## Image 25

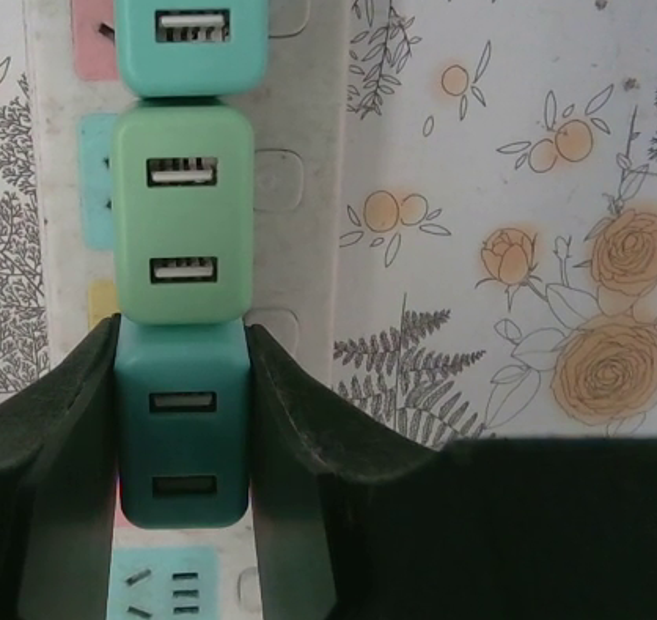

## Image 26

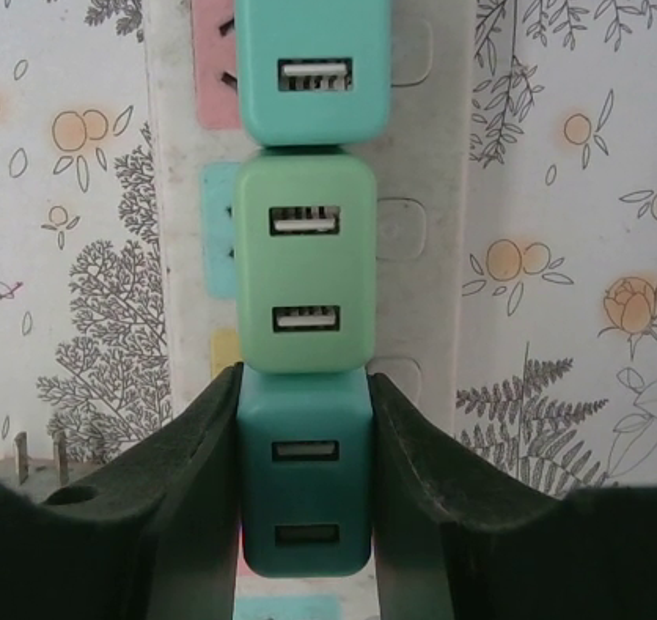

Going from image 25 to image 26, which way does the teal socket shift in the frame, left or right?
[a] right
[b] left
[a] right
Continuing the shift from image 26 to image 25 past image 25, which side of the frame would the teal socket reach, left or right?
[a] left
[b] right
[a] left
